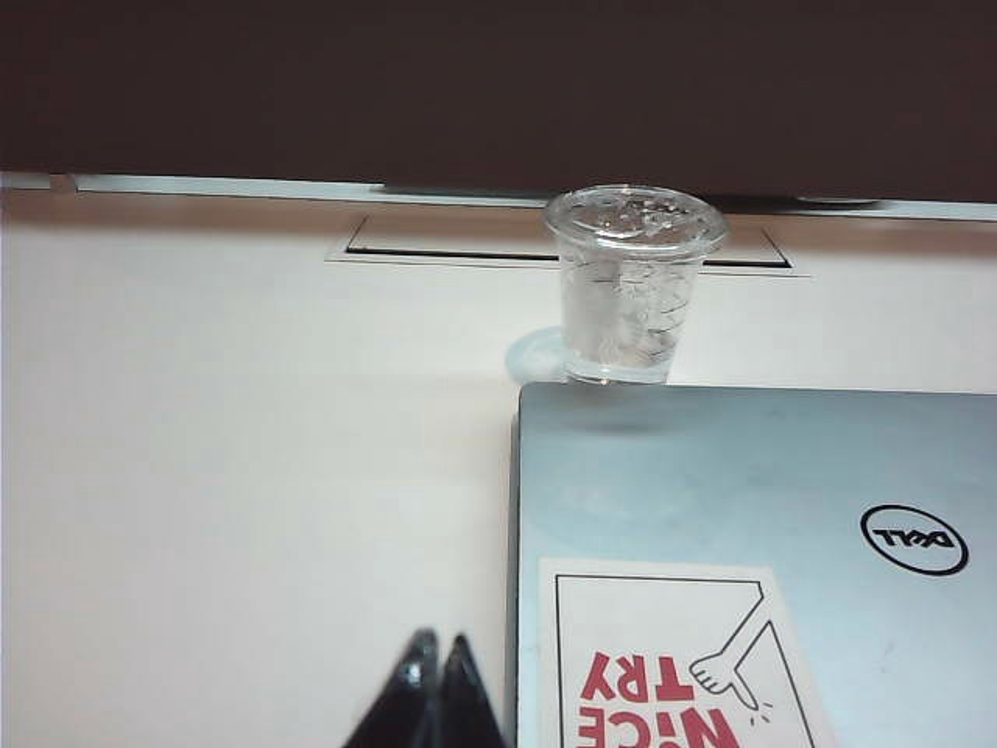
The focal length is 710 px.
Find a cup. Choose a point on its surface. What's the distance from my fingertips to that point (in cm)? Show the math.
Where the fingertips would meet: pixel (442, 659), depth ≈ 9.5 cm
Cup: pixel (634, 242), depth ≈ 34.0 cm
Ahead = object depth − fingertip depth = 34.0 − 9.5 = 24.5 cm
Right of the fingertips ≈ 6.8 cm
Down from the fingertips ≈ -10.2 cm
Straight-line distance = √(ahead² + right² + down²) = √(24.5² + 6.8² + (-10.2)²) = 27.4 cm
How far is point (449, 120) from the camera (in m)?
0.66
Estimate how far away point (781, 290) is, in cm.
54.6
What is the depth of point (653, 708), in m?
0.23
